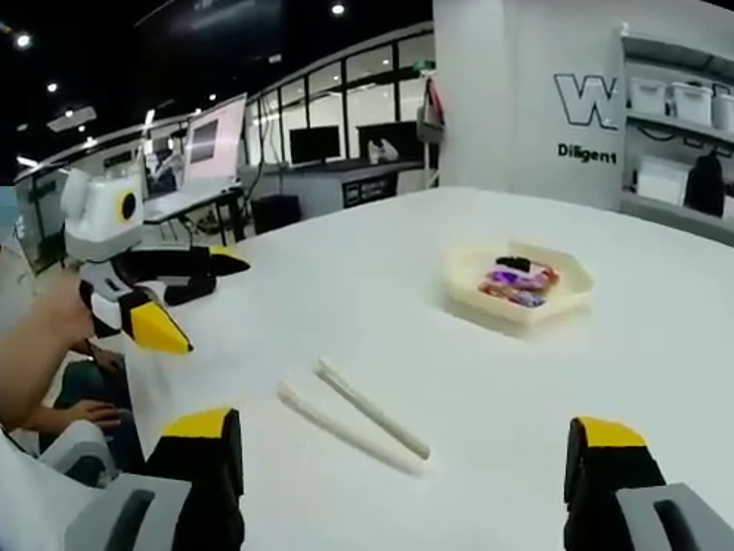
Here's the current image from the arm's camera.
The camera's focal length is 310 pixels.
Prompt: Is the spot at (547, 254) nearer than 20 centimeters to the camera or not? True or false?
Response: false

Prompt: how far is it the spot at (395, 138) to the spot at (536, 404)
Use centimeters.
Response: Approximately 334.8 centimeters.

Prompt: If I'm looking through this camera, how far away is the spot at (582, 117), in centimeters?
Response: Maybe 195.3 centimeters.

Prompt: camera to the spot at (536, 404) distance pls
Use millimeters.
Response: The spot at (536, 404) sits about 213 millimeters away.

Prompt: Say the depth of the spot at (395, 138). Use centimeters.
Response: Looks like 315.2 centimeters.

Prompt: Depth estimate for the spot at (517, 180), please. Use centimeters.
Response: 259.6 centimeters, roughly.

